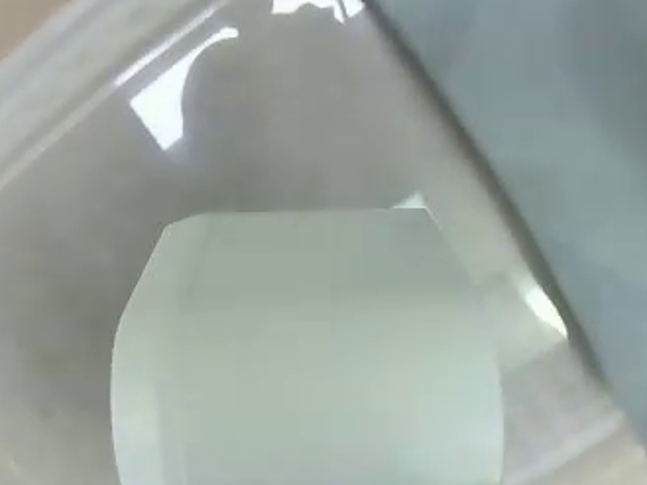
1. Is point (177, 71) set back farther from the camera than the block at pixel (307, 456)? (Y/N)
Y
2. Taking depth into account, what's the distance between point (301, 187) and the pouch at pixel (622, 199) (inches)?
3.3 inches
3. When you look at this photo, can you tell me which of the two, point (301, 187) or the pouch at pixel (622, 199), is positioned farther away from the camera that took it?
Point (301, 187)
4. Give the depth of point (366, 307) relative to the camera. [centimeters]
8.1 centimeters
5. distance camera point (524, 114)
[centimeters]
15.1 centimeters
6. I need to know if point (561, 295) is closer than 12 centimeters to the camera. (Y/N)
N
